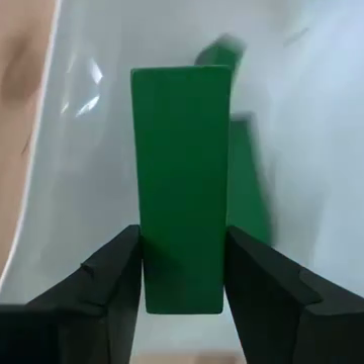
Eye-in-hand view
- the green block at (x=179, y=172) len (m): 0.07
